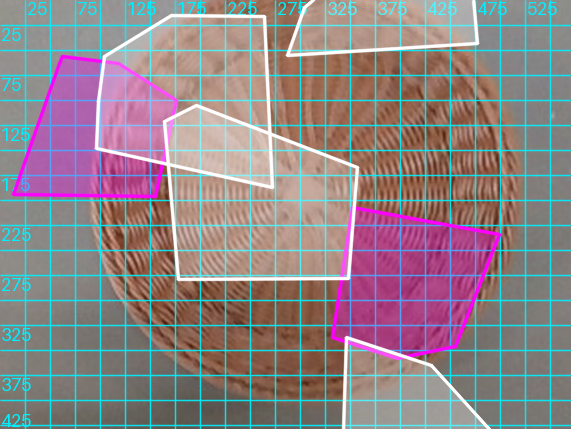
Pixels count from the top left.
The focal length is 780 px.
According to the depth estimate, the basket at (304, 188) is 57.2 cm from the camera.
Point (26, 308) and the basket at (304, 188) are 23.6 cm apart.
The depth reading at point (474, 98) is 53.3 cm.
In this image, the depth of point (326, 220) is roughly 57.5 cm.
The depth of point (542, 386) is 61.0 cm.
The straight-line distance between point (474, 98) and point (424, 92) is 3.9 cm.
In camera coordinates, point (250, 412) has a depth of 60.7 cm.
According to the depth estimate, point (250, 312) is 57.9 cm from the camera.
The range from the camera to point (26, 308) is 59.3 cm.
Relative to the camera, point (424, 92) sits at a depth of 55.8 cm.
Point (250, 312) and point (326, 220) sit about 8.9 cm from each other.
